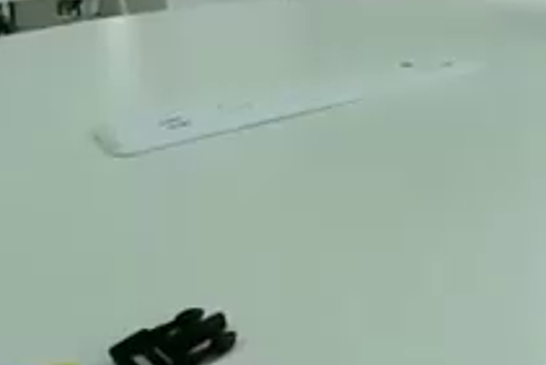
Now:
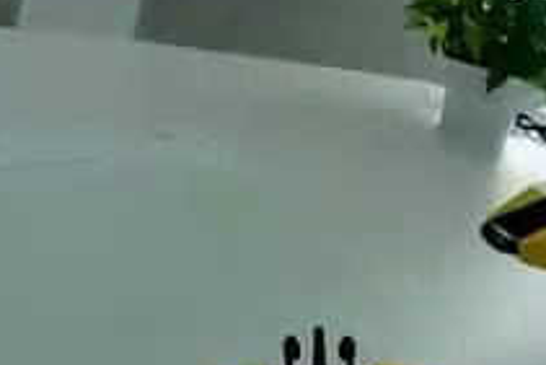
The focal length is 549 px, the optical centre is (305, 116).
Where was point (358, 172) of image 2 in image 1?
out of view
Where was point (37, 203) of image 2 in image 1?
[301, 162]
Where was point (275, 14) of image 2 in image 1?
out of view
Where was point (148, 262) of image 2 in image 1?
[473, 200]
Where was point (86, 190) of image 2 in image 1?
[351, 136]
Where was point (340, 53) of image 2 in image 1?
out of view
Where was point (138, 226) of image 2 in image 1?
[435, 162]
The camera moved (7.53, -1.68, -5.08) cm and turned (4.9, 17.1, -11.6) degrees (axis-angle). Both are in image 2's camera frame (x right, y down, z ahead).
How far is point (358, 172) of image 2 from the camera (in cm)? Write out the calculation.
Match in image 1: out of view, so can't triangulate
Depth: about 54.3 cm
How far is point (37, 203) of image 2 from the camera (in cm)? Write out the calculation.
Match in image 1: (301, 162)
Lens distortion: too large to triangulate
Depth: about 29.5 cm
